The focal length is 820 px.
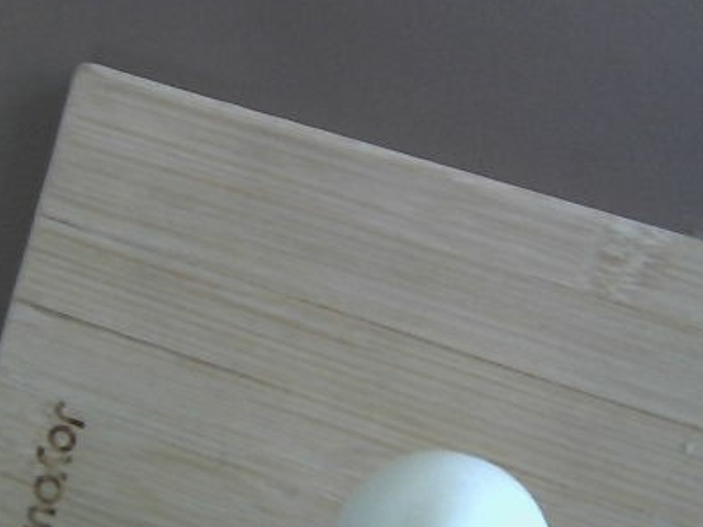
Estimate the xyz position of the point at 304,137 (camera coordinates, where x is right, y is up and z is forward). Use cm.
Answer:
(-1.2, 3.1, 20.3)

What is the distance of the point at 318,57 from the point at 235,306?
0.229ft

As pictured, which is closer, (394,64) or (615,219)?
(615,219)

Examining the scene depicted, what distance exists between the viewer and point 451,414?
200 mm

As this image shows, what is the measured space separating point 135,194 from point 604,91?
0.12m

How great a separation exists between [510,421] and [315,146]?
0.08 m

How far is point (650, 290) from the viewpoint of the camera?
193 millimetres

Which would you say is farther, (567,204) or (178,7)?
(178,7)

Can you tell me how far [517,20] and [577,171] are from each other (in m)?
0.04

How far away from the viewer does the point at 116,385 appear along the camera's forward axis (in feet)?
0.69

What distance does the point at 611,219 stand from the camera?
194 millimetres

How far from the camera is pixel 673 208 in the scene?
0.679ft

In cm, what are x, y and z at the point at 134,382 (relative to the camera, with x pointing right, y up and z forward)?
(-5.5, -3.0, 21.1)

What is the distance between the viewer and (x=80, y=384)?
0.21 meters

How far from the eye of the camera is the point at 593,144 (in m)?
0.21

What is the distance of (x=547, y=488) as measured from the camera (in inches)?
7.80

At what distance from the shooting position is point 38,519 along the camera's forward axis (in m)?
0.22

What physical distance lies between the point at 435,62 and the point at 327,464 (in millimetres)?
106

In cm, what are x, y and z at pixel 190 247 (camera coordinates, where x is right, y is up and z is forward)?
(-4.0, 0.4, 20.7)

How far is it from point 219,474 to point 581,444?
0.09m

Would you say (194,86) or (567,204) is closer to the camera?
(567,204)
